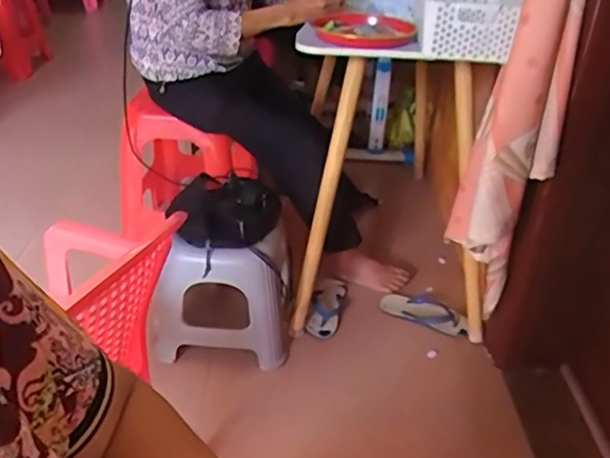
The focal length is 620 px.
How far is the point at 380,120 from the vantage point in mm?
2346

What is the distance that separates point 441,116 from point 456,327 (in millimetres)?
808

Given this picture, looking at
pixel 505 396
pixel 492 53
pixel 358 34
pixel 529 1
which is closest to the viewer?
pixel 529 1

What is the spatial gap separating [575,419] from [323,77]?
119.2 centimetres

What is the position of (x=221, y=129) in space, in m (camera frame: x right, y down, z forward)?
(-0.204, -0.242, 1.509)

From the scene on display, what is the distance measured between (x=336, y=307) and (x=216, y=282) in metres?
0.429

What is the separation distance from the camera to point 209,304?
4.572 feet

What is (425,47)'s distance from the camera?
3.843 feet

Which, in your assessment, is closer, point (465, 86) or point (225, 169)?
point (465, 86)

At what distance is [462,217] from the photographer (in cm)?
129.7

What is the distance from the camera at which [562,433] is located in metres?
1.491

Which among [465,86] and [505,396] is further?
[505,396]

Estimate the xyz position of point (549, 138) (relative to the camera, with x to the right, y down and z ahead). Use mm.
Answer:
(460, -171, 1158)

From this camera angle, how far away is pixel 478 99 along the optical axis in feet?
4.449

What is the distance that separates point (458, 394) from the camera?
152.5 centimetres

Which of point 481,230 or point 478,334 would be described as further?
point 478,334

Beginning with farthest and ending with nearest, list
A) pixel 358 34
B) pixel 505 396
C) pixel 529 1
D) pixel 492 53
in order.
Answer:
pixel 505 396 > pixel 358 34 > pixel 492 53 > pixel 529 1

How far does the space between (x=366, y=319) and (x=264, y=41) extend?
1.078 metres

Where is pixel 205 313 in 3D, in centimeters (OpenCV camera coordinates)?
(-22.5, 19.2, 140.5)

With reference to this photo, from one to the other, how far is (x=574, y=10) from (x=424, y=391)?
3.098 ft

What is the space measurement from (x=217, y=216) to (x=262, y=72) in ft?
1.315

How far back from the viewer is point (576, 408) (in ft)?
4.810

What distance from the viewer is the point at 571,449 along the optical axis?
1.473 meters
